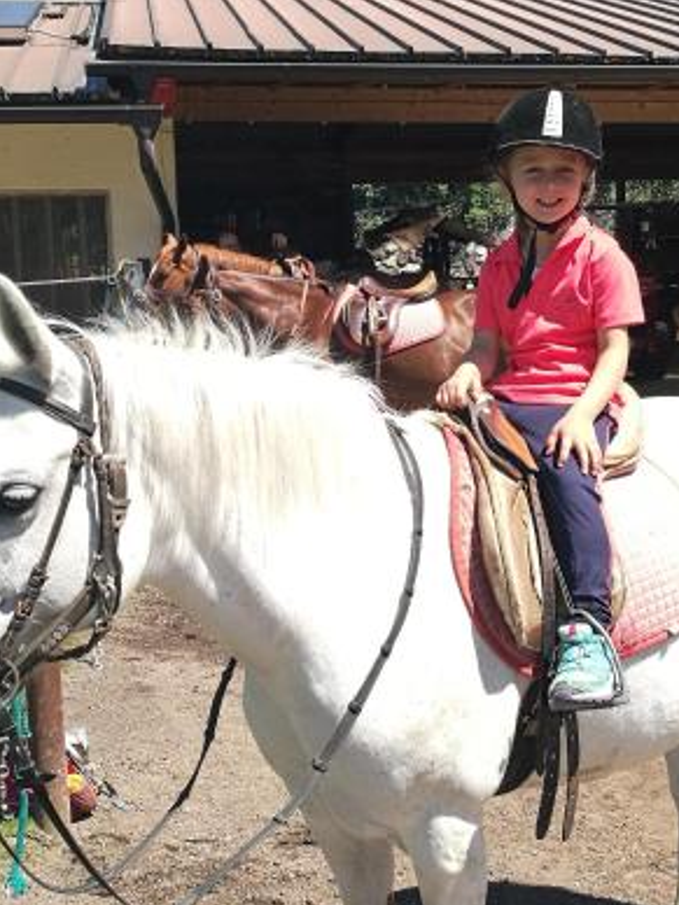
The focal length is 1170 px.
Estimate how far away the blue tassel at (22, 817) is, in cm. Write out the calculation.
Opposite edges: (18, 793), (17, 897)
Physical size ≈ 34.1 cm
Apparent size = √((18 - 17)² + (897 - 793)²) = 104 px
Depth = focal length × physical size / apparent size = 1170 × 34.1 / 104 = 383.6 cm
